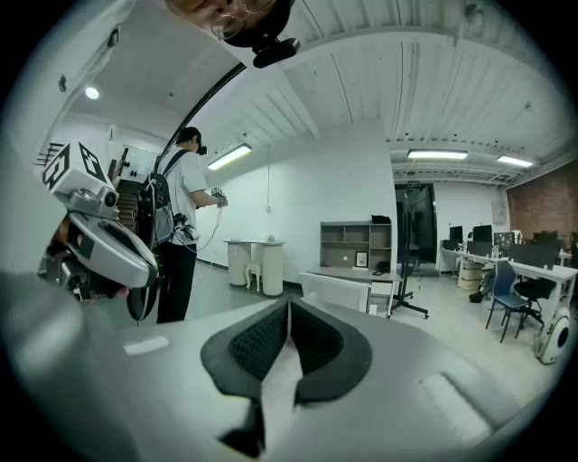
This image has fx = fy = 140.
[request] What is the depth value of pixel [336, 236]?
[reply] around 179.2cm
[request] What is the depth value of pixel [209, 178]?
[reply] around 351.2cm
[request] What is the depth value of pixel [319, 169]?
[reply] around 194.2cm
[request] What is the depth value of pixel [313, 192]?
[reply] around 198.0cm
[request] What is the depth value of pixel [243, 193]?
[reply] around 274.1cm
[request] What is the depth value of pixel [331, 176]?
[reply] around 184.4cm
